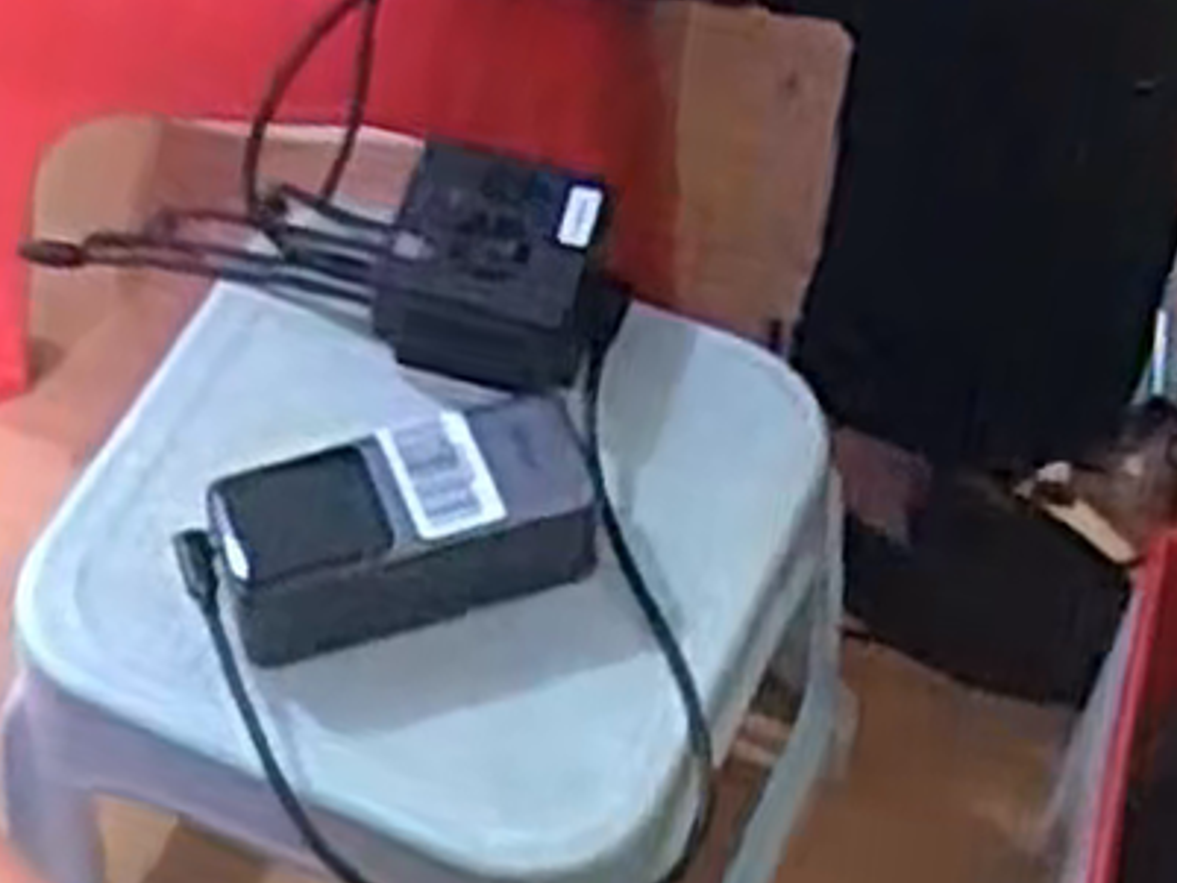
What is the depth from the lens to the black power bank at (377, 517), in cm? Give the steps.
Opposite edges: (218, 578), (590, 465)
Real span parallel to the image plane ≈ 13.8 cm
Span in the image = √((590 − 218)² + (578 − 465)²) = 389 px
Focal length ≈ 2300 px
Depth = focal length × real span / span in the image = 2300 × 13.8 / 389 = 81.6 cm
